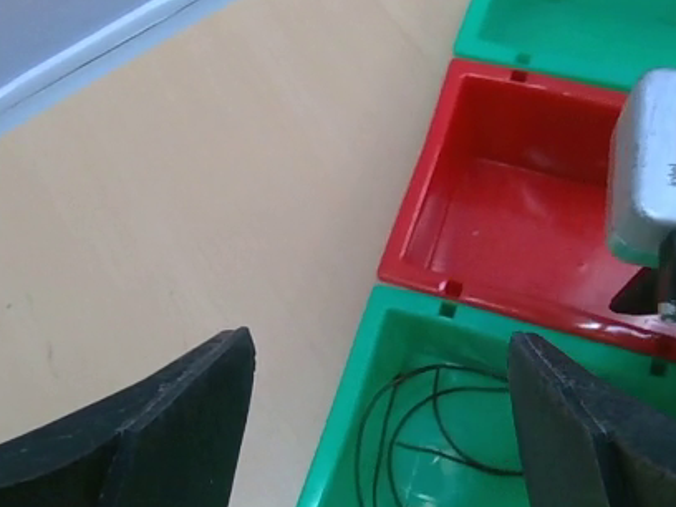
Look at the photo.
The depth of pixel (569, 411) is 95 mm.
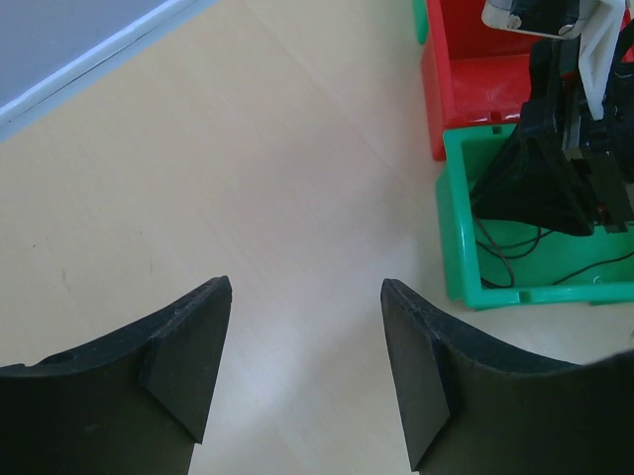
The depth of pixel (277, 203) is 340 mm.
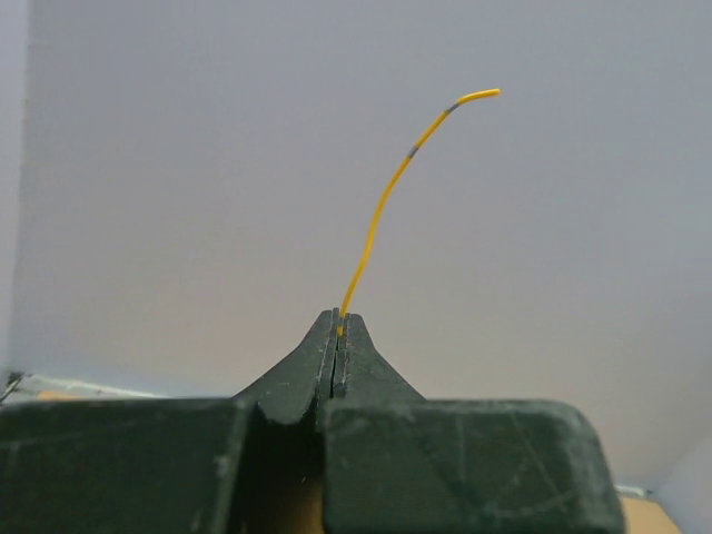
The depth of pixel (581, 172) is 562 mm.
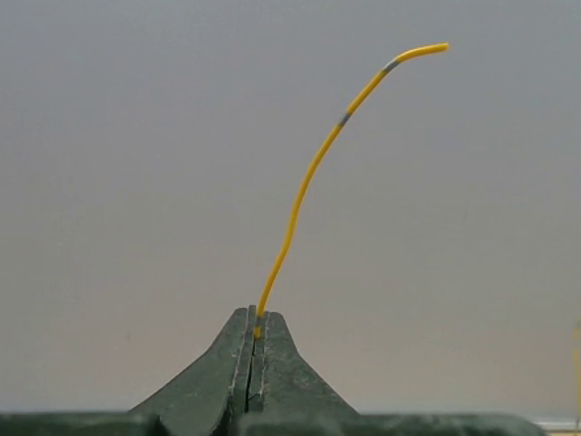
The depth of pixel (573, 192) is 732 mm.
